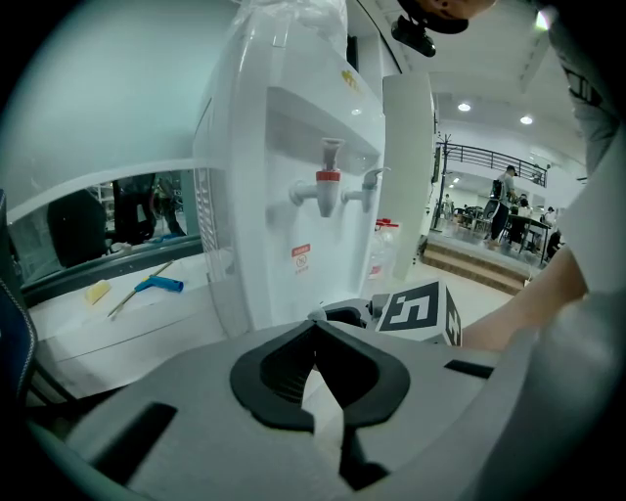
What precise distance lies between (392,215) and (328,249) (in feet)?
3.815

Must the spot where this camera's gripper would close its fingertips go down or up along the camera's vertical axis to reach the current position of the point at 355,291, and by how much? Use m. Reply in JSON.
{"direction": "down", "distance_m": 0.058}

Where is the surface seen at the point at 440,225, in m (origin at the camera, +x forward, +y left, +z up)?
(2.351, -2.509, 0.451)

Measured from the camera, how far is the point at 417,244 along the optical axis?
1.080 meters

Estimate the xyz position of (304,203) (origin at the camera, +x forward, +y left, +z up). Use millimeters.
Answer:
(188, 10, 60)

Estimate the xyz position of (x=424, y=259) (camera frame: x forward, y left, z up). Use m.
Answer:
(1.569, -1.371, -0.140)

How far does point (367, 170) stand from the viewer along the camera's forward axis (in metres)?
0.267

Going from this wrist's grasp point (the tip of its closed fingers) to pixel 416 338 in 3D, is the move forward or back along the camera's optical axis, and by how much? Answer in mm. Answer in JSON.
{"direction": "back", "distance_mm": 27}

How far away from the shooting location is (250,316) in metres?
0.141

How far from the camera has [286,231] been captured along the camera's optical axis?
180 mm

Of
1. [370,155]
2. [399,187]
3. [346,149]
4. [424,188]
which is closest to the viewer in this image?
[346,149]

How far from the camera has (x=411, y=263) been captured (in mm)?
1134

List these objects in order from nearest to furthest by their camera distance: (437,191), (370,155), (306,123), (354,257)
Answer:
1. (306,123)
2. (370,155)
3. (354,257)
4. (437,191)

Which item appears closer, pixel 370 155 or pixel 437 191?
pixel 370 155

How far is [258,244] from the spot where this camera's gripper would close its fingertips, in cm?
8.1

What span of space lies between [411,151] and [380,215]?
0.601 m

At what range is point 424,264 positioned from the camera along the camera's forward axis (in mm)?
1521

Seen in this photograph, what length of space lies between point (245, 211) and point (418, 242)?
136.1cm

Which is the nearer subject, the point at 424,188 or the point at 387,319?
the point at 387,319

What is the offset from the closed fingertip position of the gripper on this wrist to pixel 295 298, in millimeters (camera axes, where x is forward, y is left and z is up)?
(118, 35, -27)

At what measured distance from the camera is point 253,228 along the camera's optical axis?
11.8 centimetres

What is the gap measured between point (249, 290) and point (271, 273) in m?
0.051

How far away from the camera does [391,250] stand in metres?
1.025

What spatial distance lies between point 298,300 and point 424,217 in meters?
1.301

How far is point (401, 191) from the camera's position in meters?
1.063

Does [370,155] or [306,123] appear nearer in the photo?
[306,123]

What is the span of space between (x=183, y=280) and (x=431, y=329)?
61.9 centimetres
